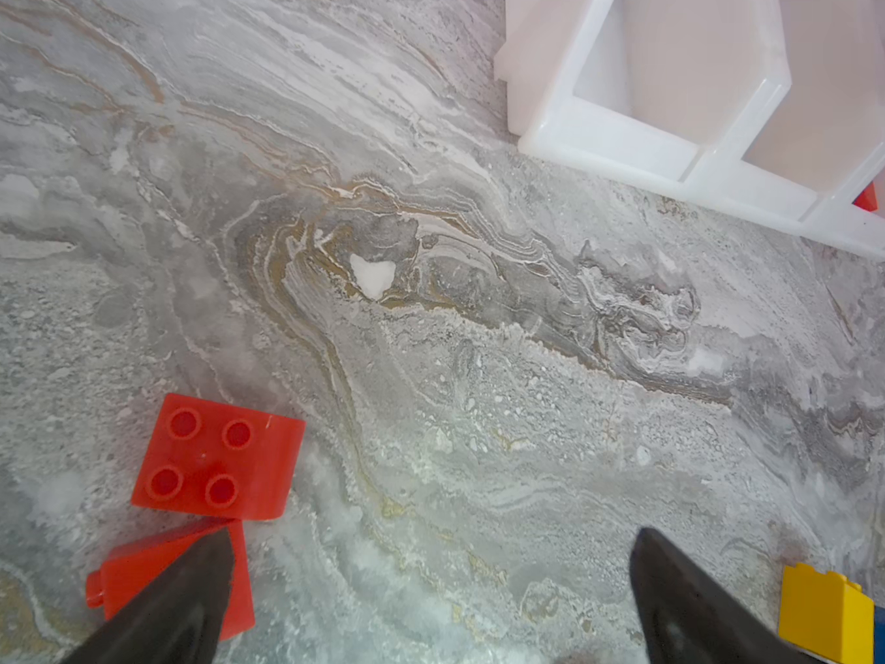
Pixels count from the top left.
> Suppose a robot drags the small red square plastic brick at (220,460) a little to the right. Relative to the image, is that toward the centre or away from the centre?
Toward the centre.
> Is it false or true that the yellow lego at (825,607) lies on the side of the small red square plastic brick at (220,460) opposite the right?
False.
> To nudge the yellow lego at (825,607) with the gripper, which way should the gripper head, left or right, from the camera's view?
Right.
